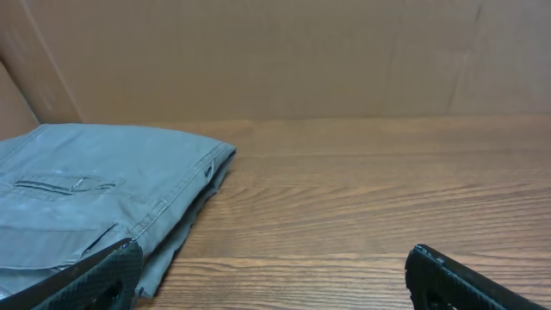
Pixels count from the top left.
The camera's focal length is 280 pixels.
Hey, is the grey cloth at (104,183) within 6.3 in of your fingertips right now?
Nope.
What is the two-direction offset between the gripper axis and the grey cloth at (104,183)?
Left 7.5 in, down 3.6 in.
